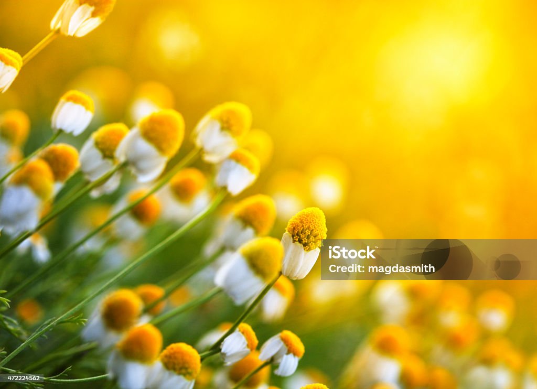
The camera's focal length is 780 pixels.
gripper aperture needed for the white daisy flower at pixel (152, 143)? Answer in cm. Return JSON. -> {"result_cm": 0.8}
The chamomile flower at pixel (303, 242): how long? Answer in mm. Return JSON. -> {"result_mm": 13}
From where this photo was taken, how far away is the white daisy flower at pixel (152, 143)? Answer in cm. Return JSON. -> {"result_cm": 13.9}
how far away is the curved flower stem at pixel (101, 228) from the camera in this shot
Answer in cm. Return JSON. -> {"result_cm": 14.2}
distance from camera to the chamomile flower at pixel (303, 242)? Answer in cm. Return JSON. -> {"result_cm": 13.2}
